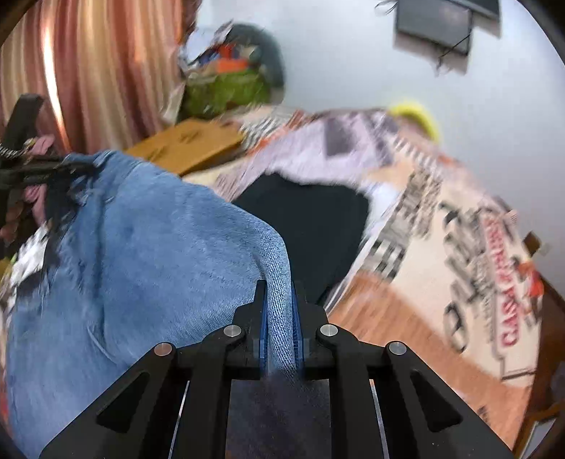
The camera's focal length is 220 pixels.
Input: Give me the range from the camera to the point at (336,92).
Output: 1181 mm
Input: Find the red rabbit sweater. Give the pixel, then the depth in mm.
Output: There isn't a red rabbit sweater in this view.
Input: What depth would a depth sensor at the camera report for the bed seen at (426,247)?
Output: 262 mm
